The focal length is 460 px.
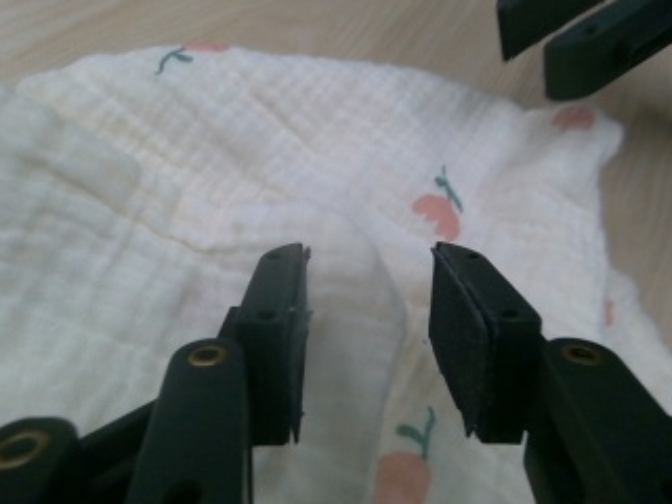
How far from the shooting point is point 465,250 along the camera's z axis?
9.6 cm

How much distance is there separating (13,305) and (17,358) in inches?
0.52

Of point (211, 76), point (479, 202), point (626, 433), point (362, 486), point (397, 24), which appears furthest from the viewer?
point (397, 24)

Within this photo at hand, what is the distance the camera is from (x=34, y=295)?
0.110m

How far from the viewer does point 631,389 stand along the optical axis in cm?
6.2

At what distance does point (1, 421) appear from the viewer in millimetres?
99

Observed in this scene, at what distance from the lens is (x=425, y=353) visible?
116 millimetres

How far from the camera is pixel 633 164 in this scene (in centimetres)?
22.1

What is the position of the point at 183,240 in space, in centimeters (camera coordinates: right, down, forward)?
(-3.6, -0.3, 10.7)

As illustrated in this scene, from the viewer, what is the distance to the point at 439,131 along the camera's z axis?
0.170 meters

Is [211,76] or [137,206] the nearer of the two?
[137,206]

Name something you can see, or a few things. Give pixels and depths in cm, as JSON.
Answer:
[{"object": "cloth", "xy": [196, 177], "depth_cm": 12.4}]

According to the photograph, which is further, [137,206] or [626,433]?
[137,206]

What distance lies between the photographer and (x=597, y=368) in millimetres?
67

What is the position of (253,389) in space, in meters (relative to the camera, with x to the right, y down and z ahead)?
(-0.013, 0.022, 0.073)

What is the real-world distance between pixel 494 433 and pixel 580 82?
111 mm

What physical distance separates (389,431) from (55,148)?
0.351ft

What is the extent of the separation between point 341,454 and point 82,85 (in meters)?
0.113
